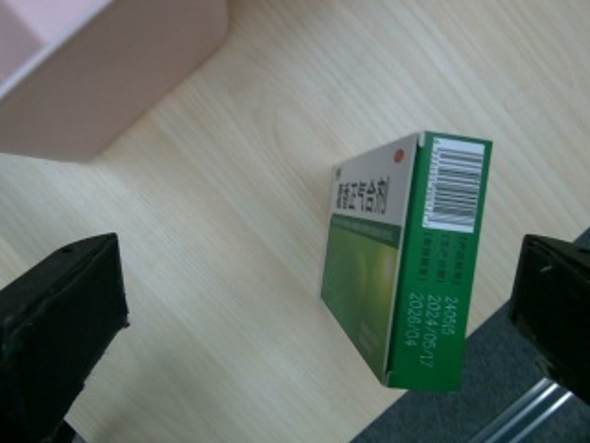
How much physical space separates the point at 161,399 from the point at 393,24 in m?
0.307

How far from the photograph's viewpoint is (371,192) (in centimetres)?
18.3

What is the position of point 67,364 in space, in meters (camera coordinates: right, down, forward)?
(-0.039, 0.024, 0.067)

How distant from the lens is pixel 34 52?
257 mm

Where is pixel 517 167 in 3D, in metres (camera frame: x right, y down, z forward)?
(0.158, -0.039, 0.290)

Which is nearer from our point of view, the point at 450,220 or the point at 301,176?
the point at 450,220

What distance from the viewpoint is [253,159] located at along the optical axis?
27.4cm

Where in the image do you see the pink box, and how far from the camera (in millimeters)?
[48,78], 153 millimeters

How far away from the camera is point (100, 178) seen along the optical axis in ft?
0.874

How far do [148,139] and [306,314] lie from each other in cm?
16.3

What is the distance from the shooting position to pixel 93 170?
0.266 metres

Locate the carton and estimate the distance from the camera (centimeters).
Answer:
(402,257), 14.1 centimeters

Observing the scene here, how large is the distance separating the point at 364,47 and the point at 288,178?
10.3cm

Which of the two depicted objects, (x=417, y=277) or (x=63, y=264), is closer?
(x=63, y=264)

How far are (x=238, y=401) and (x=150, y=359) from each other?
0.228ft

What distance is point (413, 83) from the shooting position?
0.279 meters

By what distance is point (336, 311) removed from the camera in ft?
0.740

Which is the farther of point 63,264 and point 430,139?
point 430,139

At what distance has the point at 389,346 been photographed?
143 mm
